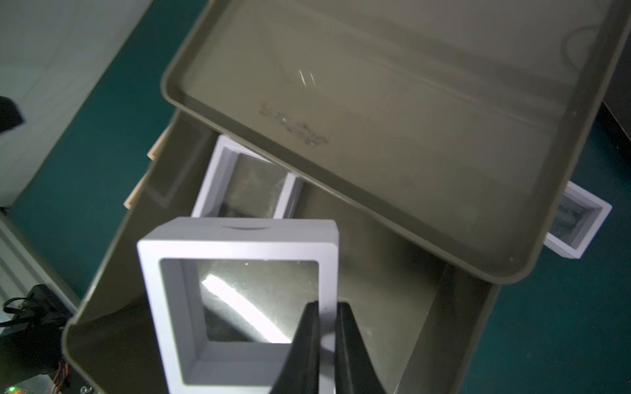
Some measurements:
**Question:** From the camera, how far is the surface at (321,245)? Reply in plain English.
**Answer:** 7.6 centimeters or so.

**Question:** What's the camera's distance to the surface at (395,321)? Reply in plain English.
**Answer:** It's about 15.6 centimeters away.

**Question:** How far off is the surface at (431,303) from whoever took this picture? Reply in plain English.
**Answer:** About 15.4 centimeters from the camera.

